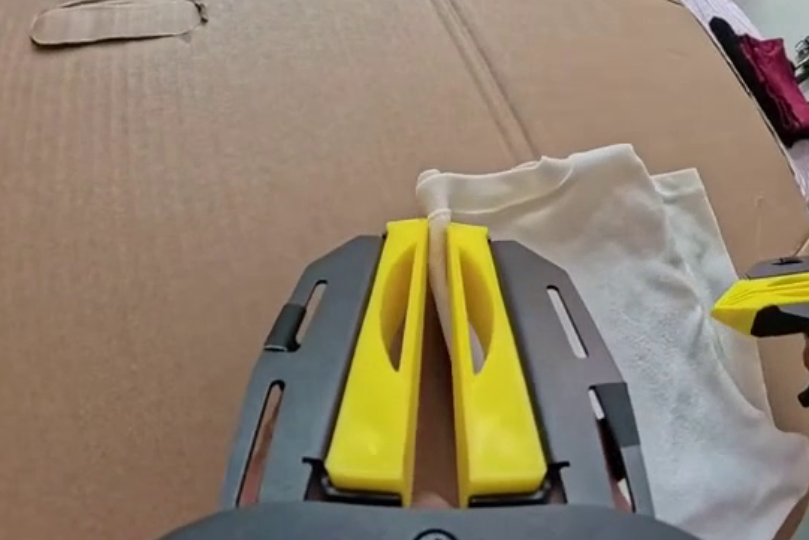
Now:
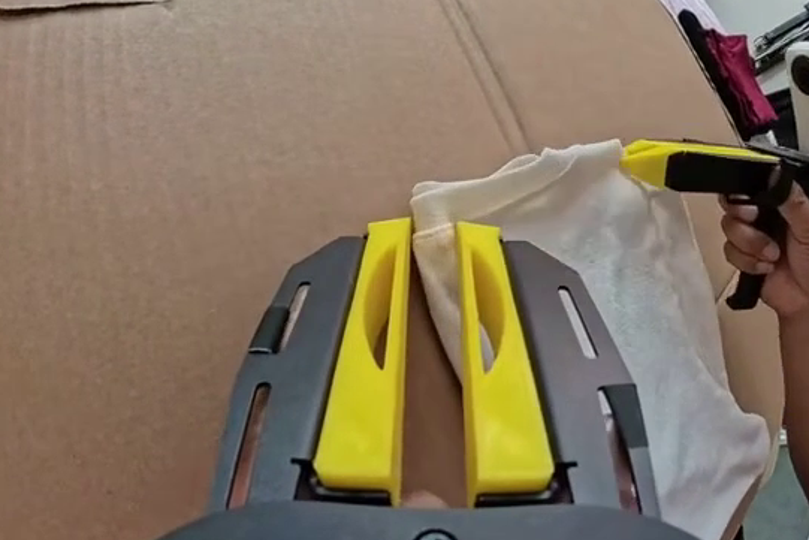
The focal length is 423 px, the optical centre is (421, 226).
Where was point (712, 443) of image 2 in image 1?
[746, 466]
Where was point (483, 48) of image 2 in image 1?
[488, 62]
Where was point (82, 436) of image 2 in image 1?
[87, 401]
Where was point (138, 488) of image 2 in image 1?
[130, 453]
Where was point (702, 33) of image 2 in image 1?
[735, 39]
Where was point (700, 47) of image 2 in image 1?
[734, 53]
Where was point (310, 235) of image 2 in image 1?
[304, 234]
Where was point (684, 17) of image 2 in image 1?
[715, 24]
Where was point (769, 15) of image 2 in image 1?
[807, 18]
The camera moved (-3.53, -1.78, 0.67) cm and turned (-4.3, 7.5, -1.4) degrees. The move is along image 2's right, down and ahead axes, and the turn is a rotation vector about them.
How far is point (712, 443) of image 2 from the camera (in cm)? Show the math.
Match in image 1: (746, 466)
Lens distortion: too large to triangulate
Depth by eye: about 30.7 cm
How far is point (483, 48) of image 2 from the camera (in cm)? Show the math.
Match in image 1: (488, 62)
Lens distortion: too large to triangulate
Depth by eye: about 33.0 cm
